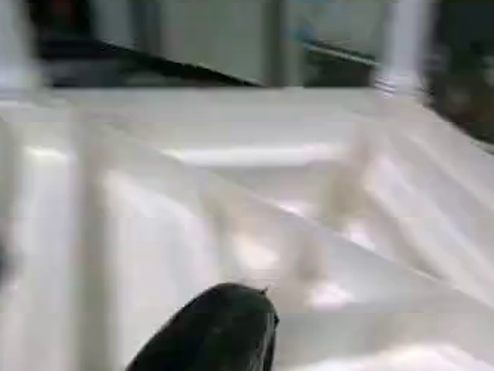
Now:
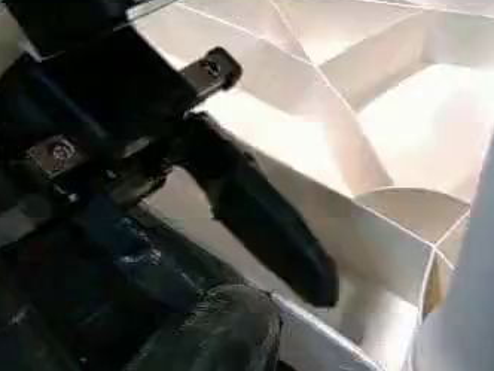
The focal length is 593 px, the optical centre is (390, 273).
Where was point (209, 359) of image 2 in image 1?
on the gripper
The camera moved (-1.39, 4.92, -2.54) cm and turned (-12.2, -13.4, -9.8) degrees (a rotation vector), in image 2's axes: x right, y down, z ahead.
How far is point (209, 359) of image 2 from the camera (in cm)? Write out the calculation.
In image 1: it moves with the camera, so can't triangulate
Depth by eye ≈ 7.8 cm
